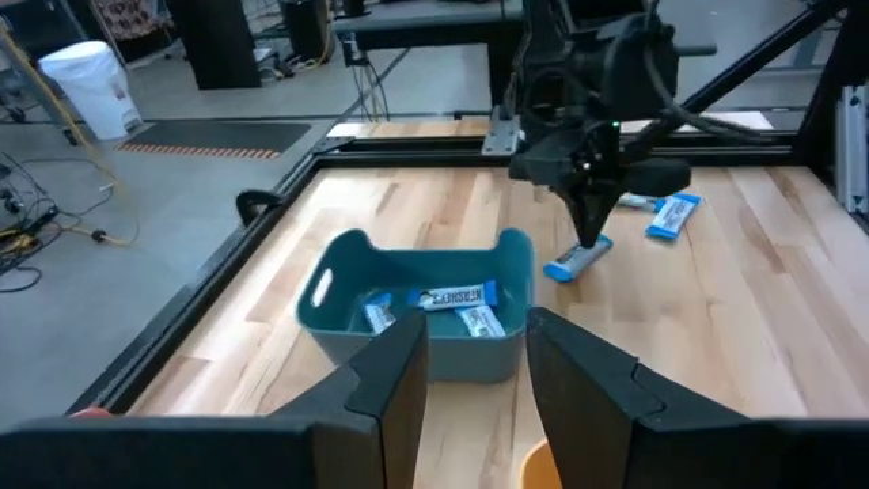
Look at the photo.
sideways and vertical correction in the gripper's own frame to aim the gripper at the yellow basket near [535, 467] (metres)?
0.047 right, then 0.156 down

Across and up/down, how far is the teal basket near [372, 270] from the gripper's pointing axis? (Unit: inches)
3.3 left, then 5.2 down

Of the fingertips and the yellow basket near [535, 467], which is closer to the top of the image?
The fingertips.

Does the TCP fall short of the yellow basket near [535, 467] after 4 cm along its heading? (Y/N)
Y.

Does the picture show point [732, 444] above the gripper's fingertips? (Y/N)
N.

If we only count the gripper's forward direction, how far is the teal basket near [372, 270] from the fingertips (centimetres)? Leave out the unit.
34.7

